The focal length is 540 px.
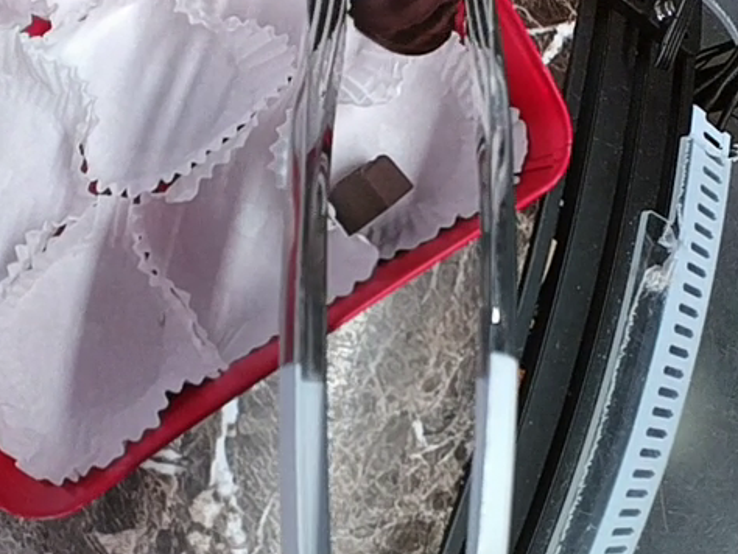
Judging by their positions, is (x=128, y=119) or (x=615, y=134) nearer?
(x=128, y=119)

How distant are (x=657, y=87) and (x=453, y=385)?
18.2cm

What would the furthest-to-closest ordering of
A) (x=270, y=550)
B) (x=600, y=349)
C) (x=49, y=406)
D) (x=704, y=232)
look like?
(x=704, y=232)
(x=600, y=349)
(x=270, y=550)
(x=49, y=406)

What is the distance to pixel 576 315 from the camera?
0.715 feet

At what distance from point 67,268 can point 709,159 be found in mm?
299

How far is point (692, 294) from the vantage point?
0.794 feet

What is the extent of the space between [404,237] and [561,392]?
10.9 cm

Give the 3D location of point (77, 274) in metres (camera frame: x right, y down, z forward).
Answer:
(-0.085, -0.001, 0.140)

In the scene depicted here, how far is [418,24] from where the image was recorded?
0.384 feet

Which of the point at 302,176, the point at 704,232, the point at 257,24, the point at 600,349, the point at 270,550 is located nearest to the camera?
the point at 302,176

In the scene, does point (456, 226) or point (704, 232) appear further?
point (704, 232)

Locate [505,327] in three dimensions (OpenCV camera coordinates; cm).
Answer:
(1.8, 0.6, 6.7)

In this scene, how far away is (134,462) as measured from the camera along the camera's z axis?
0.11m

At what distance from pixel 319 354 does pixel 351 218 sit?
93 mm

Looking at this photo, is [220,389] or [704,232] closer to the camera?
[220,389]

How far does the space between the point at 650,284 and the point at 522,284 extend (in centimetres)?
7.3

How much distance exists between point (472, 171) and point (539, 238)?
56mm

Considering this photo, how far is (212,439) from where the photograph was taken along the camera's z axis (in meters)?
0.17

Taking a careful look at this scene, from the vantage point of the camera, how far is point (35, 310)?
132mm

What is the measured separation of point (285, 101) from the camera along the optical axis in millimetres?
151

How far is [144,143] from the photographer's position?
0.467 ft

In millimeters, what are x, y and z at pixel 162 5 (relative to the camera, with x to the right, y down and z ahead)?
(-61, -81, 137)

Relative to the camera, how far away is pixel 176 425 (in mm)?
118
